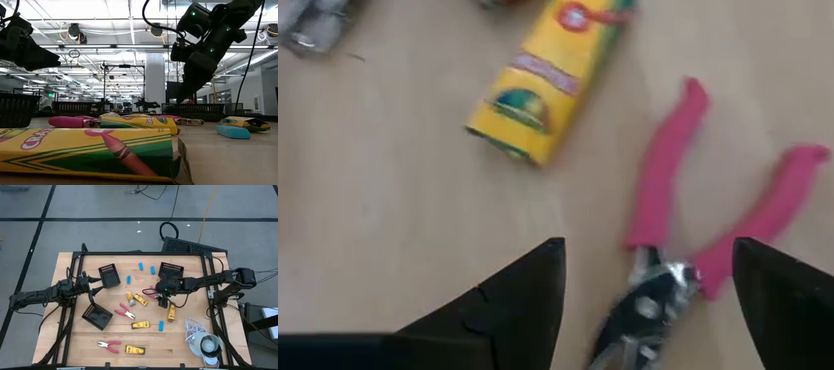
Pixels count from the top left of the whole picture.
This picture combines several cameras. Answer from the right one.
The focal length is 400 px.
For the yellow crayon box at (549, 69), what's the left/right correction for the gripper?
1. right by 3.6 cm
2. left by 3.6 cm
2
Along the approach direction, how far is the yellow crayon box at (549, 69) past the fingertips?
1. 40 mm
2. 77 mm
2
